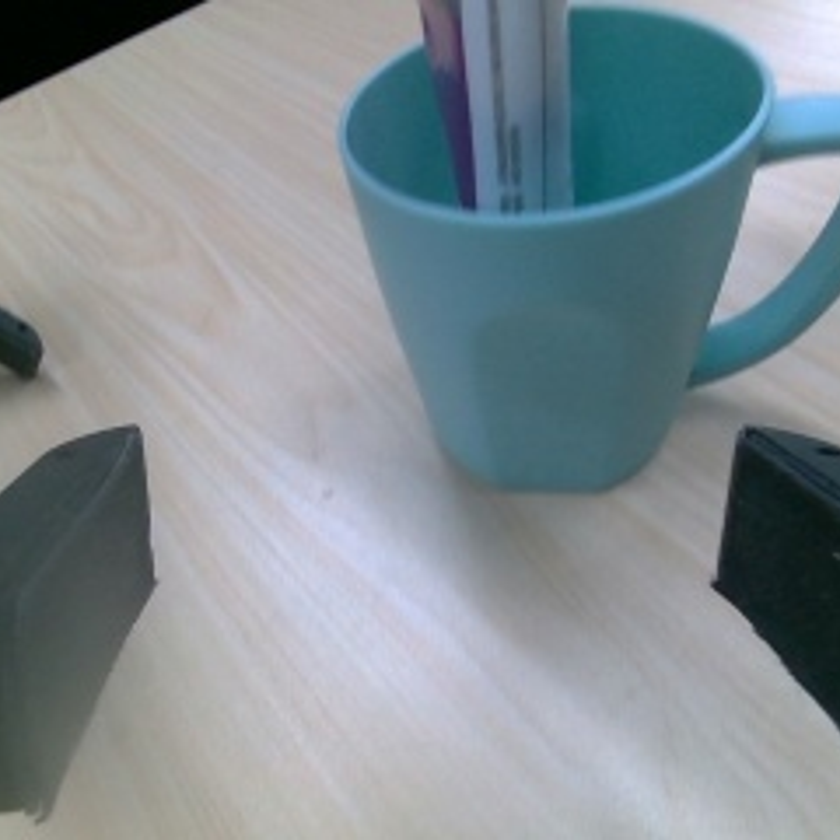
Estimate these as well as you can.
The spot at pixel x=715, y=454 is zero millimetres above the table.
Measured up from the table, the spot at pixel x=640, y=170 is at sixty-two millimetres.
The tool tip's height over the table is ninety-four millimetres.
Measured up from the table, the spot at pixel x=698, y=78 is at eighty-nine millimetres.
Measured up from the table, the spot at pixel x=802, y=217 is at zero millimetres.
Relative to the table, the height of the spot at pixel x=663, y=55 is ninety-two millimetres.
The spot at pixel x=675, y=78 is eighty-seven millimetres above the table.
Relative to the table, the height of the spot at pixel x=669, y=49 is ninety-three millimetres.
